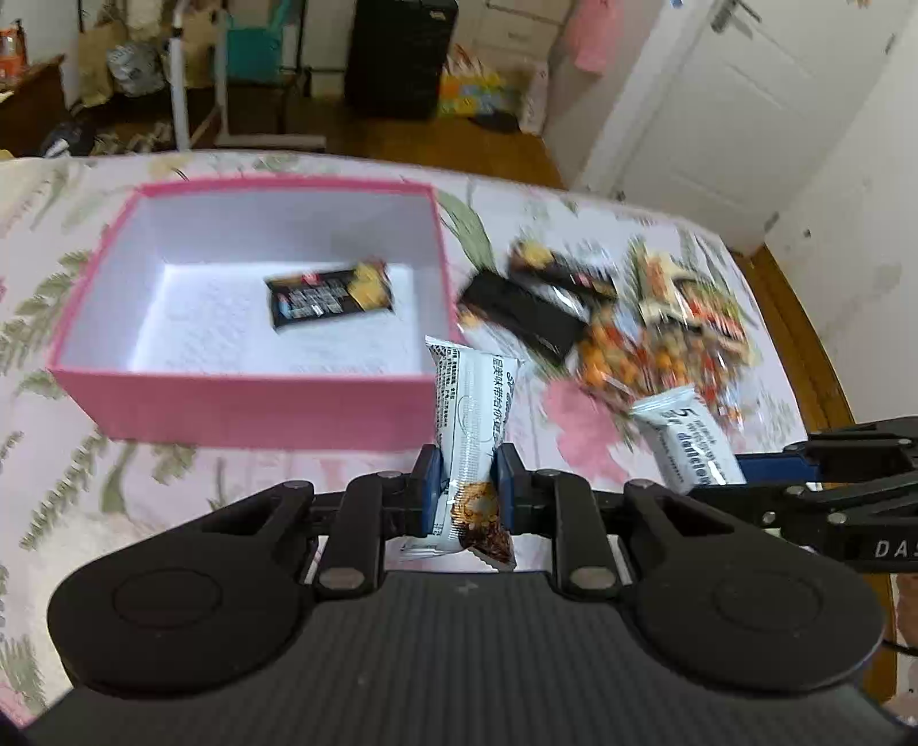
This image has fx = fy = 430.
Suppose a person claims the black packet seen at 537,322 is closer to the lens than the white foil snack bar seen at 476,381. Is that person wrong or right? Wrong
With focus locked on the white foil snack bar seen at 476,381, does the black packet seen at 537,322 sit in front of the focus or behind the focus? Behind the focus
